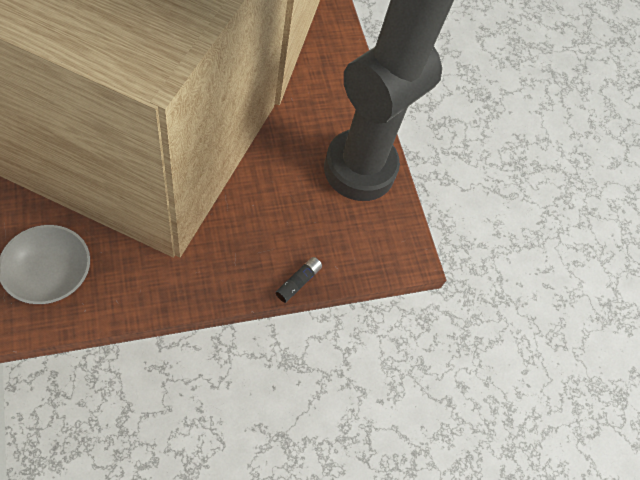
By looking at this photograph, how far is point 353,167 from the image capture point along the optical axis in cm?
85.8

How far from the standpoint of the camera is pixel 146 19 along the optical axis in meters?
0.604

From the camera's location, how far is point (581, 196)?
6.462 ft

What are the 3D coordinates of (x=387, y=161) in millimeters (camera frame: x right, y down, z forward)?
(88, -102, 880)

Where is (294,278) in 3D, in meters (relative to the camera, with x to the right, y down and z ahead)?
(-0.030, 0.046, 0.804)

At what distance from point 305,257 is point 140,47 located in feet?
1.127

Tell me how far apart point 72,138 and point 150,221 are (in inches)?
5.13

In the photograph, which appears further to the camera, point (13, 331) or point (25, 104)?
point (13, 331)

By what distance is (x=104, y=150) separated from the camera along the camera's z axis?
66.0 centimetres

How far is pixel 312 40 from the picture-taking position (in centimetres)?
100.4

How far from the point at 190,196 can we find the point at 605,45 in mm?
1982

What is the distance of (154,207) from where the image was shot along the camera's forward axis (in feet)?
2.362

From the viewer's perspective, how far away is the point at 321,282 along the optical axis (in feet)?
2.712

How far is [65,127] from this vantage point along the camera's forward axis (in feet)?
2.147

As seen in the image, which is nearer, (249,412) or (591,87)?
(249,412)

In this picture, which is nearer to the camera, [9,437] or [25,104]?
[25,104]

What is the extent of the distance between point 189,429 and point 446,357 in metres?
0.645
